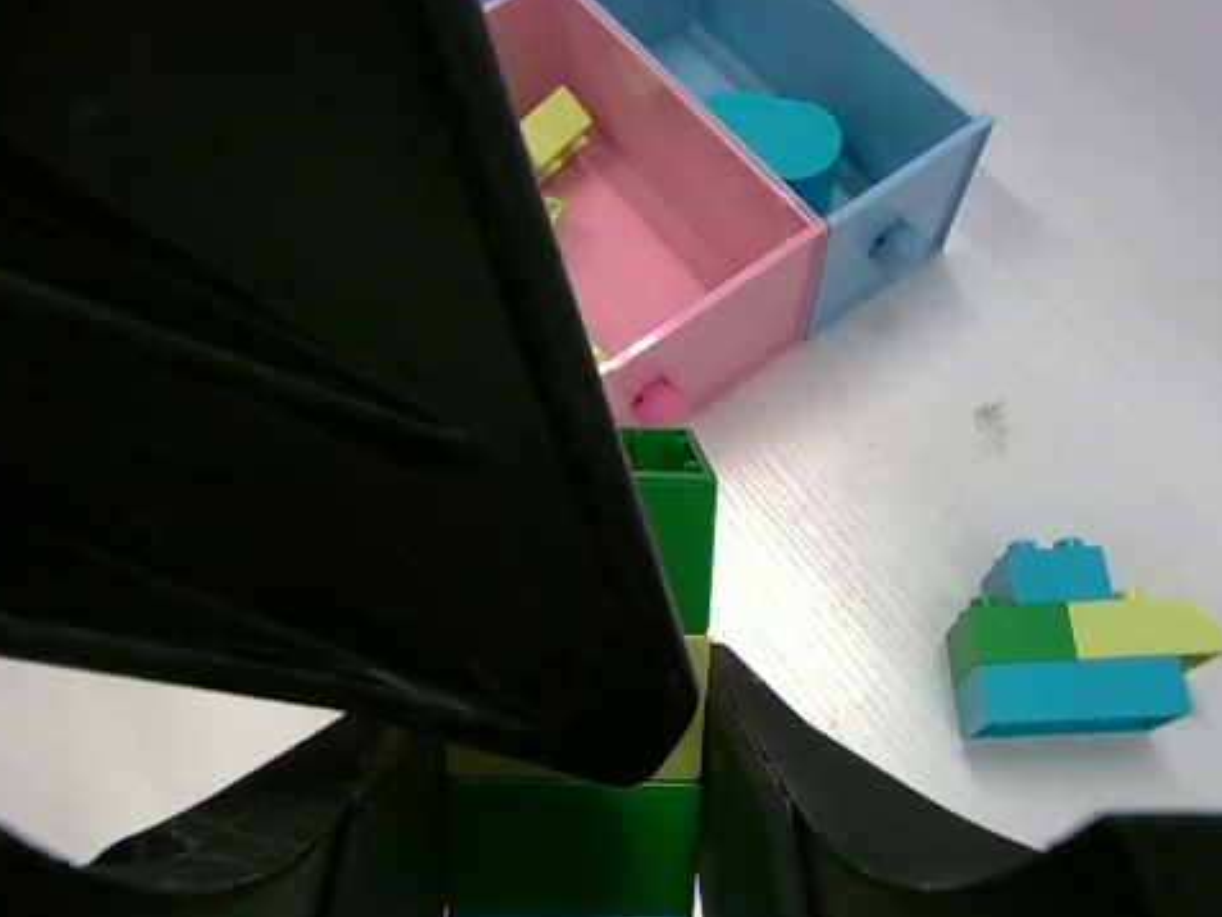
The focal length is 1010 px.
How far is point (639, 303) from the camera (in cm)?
41.7
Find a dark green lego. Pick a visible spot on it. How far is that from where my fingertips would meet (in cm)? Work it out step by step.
Where the fingertips would meet: pixel (573, 662), depth ~ 14.9 cm
Dark green lego: pixel (995, 633), depth ~ 32.5 cm
Forward = object depth - fingertip depth = 32.5 - 14.9 = 17.6 cm
Right of the fingertips ~ 13.7 cm
Down from the fingertips ~ 1.6 cm
Straight-line distance = sqrt(forward**2 + right**2 + down**2) = sqrt(17.6**2 + 13.7**2 + 1.6**2) = 22.4 cm
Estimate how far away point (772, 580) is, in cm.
37.2
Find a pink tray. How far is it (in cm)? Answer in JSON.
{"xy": [692, 257], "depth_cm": 42.2}
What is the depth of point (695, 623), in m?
0.123
